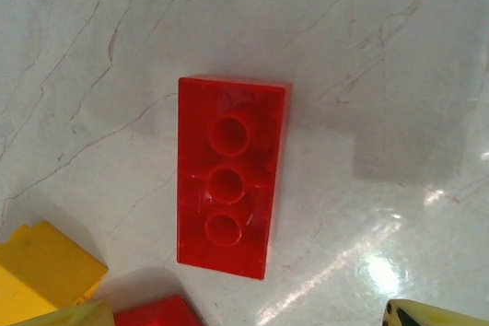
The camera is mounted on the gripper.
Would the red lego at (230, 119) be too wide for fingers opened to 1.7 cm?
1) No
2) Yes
2
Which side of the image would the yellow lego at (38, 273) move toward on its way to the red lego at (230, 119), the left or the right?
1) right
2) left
1
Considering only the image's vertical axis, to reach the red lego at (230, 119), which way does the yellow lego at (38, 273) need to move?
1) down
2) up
2
